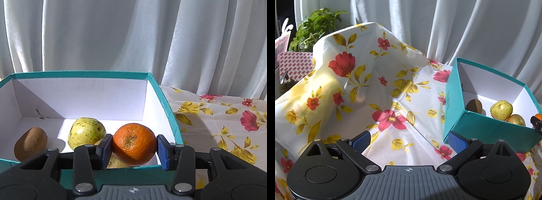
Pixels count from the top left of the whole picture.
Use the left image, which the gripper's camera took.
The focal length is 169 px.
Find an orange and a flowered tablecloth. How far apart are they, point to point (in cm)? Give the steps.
Orange: at (133, 144), depth ≈ 11.5 cm
Flowered tablecloth: at (244, 126), depth ≈ 34.9 cm
Offset across the image ≈ 27.8 cm
Depth offset = 34.9 - 11.5 = 23.4 cm
Straight-line distance = sqrt(offset across the image^2 + depth offset^2) = sqrt(27.8^2 + 23.4^2) = 36.3 cm
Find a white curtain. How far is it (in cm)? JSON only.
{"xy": [108, 13], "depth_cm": 37.4}
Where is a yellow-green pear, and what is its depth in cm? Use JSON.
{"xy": [86, 132], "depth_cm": 23.7}
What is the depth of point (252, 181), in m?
0.05
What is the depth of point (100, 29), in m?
0.39
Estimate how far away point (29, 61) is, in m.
0.39
